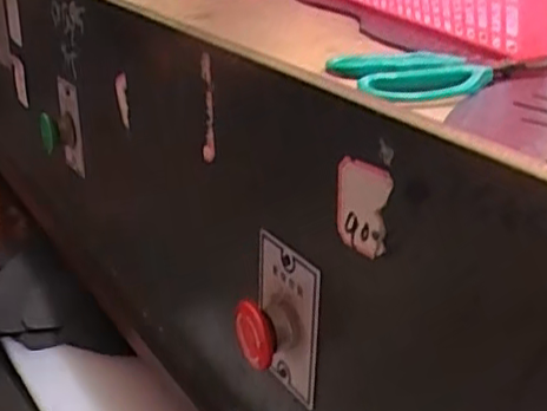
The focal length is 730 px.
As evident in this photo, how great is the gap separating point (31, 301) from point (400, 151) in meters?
0.558

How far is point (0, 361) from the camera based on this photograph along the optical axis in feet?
2.372

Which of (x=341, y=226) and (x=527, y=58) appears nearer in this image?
(x=341, y=226)

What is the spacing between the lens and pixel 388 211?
1.068 ft

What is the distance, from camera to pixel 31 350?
2.296 feet

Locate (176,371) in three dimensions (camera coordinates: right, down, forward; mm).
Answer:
(-77, 132, 584)

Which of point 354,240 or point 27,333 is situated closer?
point 354,240

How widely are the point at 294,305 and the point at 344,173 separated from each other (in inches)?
4.19

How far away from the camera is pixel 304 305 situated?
1.322ft

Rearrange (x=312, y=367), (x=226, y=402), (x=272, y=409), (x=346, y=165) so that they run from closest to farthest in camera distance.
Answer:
(x=346, y=165) < (x=312, y=367) < (x=272, y=409) < (x=226, y=402)

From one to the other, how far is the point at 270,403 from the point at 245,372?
35 millimetres

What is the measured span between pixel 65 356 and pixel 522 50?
1.596 feet

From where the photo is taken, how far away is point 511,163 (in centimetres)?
25.9

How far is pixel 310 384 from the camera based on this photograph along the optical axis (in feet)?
1.386

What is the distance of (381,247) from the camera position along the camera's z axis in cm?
33.6

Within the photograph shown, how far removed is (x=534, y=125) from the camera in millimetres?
345

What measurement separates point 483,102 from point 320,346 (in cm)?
16.1

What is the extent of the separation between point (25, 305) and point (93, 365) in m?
0.135

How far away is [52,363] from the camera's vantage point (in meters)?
0.694

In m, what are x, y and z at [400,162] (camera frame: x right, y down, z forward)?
(0.055, -0.019, 0.311)

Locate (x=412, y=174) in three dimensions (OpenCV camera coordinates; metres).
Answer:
(0.059, -0.013, 0.308)

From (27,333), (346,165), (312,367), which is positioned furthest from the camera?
(27,333)

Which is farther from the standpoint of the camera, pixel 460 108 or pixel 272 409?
pixel 272 409
